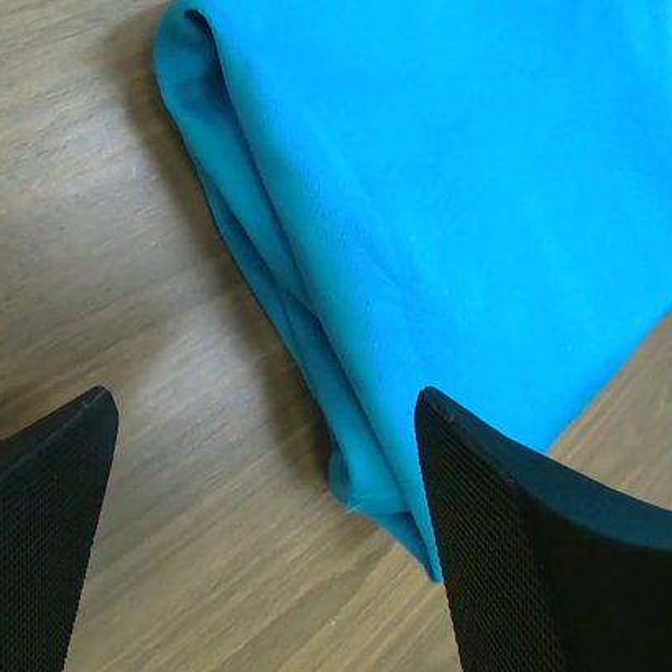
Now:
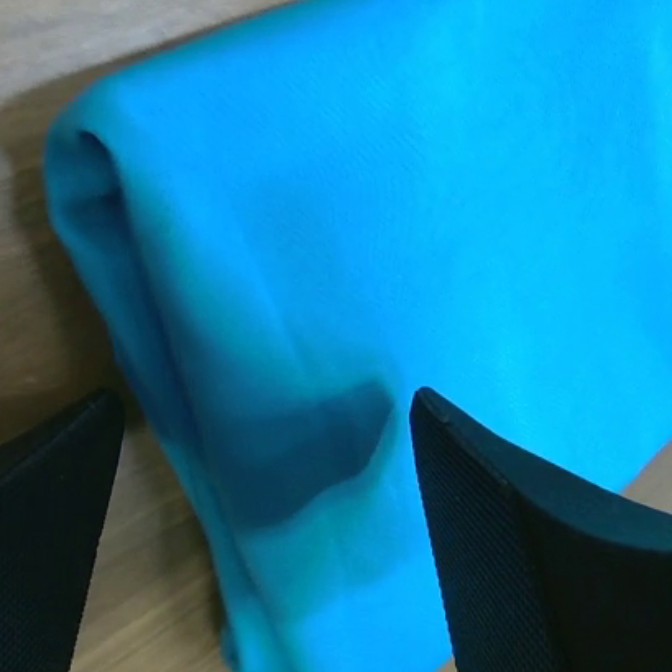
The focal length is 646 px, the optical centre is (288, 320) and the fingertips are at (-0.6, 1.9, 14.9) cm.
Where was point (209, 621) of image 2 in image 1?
[317, 467]
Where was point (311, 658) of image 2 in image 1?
[406, 451]
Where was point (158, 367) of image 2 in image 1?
[264, 227]
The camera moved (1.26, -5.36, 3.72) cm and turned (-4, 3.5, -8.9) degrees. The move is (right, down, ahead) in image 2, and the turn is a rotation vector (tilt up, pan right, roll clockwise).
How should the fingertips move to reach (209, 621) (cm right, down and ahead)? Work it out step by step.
In image 1: (317, 467)
Lens distortion: small
Without the rotation = (317, 467) rotated by (4, -3.5, 8.9) degrees = (258, 420)
Parallax in y = 420 - 621 = -201 px
Pixels from centre = 420 - 320 = 100 px
Depth = (focal length · move down - pixels from centre · move ahead) / parallax = (646 · (-5.36) - 100 · 3.72) / (-201) = (-3462.56 - 372) / (-201) = -3834.56 / (-201) = 19.1 cm
Right of the camera = (x - centre x) · depth / focal length = (209 - 288) · 19.1 / 646 = -2.3 cm
Down from the camera = (y - centre y) · depth / focal length = (621 - 320) · 19.1 / 646 = 8.9 cm
From the fingertips = (right, down, depth) - fingertips = (-2.3, 8.9, 19.1) - (-0.6, 1.9, 14.9) = (-1.7, 7.0, 4.2) cm
Is that point where the fingertips would close? no
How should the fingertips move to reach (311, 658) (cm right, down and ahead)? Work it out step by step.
In image 1: (406, 451)
Lens distortion: small
Without the rotation = (406, 451) rotated by (4, -3.5, 8.9) degrees = (347, 417)
Parallax in y = 417 - 658 = -241 px
Pixels from centre = 417 - 320 = 97 px
Depth = (focal length · move down - pixels from centre · move ahead) / parallax = (646 · (-5.36) - 97 · 3.72) / (-241) = (-3462.56 - 360.84) / (-241) = -3823.4 / (-241) = 15.9 cm
Right of the camera = (x - centre x) · depth / focal length = (311 - 288) · 15.9 / 646 = 0.6 cm
Down from the camera = (y - centre y) · depth / focal length = (658 - 320) · 15.9 / 646 = 8.3 cm
From the fingertips = (right, down, depth) - fingertips = (0.6, 8.3, 15.9) - (-0.6, 1.9, 14.9) = (1.2, 6.4, 1.0) cm
Is that point where the fingertips would close? no
